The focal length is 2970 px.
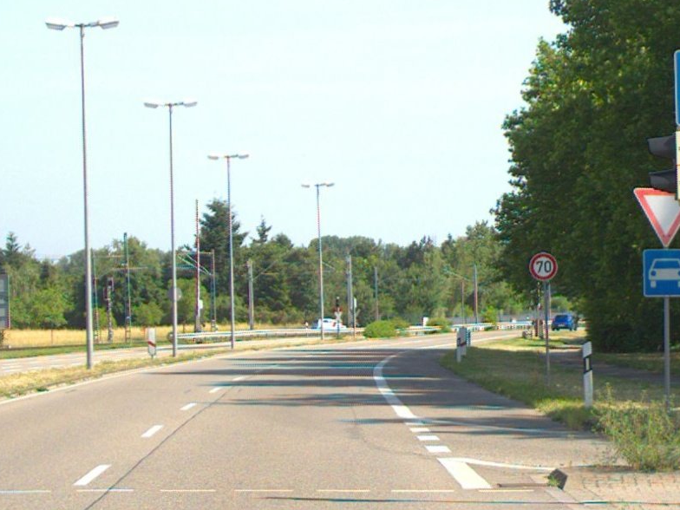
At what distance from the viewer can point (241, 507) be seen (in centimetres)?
2340

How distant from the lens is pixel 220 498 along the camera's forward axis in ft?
81.0

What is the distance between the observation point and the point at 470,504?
2407 centimetres

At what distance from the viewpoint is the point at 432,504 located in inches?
949

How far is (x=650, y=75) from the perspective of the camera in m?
77.1

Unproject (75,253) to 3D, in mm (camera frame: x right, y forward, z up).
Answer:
(-5078, 56956, 18)

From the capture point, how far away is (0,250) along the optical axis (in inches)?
2224

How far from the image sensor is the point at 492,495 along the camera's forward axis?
25274 mm

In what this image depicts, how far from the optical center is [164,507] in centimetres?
2346

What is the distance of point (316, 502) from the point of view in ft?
79.2
